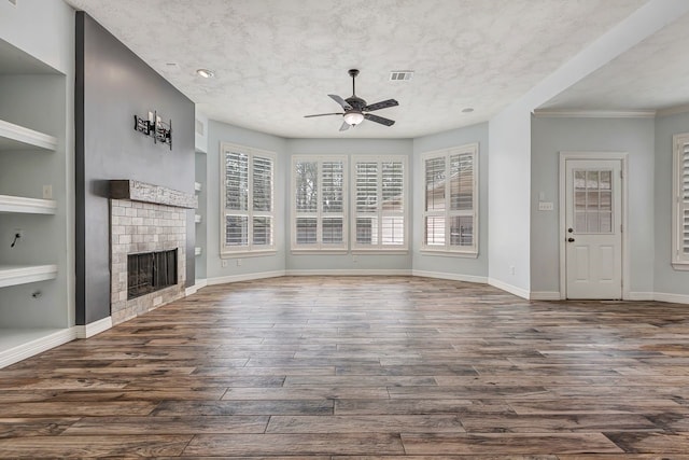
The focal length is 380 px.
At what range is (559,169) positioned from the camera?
547cm

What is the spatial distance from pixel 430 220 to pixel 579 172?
301 centimetres

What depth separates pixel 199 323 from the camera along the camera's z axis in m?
4.05

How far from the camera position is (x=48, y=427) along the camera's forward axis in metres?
1.92

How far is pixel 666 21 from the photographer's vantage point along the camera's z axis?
314 centimetres

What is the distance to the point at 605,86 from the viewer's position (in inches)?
176

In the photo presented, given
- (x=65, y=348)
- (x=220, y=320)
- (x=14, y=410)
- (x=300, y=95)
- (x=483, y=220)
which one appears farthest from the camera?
(x=483, y=220)

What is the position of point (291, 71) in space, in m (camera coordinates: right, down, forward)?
(-0.67, -1.99, 4.73)

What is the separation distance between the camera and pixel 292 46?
409cm

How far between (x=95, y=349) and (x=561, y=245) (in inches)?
228

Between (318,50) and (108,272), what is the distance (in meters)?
3.23

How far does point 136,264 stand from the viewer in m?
4.52

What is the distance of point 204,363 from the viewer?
2824 millimetres

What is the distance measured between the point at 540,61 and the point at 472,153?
2857 millimetres

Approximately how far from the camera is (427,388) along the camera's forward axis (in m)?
2.37

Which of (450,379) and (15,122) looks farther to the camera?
(15,122)

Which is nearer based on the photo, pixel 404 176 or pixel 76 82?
pixel 76 82

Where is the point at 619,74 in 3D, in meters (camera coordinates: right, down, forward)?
(3.03, -1.71, 4.15)

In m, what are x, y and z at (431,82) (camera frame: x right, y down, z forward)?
(1.16, -1.98, 5.05)

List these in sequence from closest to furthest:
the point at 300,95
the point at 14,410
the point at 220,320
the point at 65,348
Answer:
the point at 14,410
the point at 65,348
the point at 220,320
the point at 300,95

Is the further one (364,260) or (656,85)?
(364,260)

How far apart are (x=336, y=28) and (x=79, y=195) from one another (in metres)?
2.92

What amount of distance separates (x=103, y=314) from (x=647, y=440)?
435cm
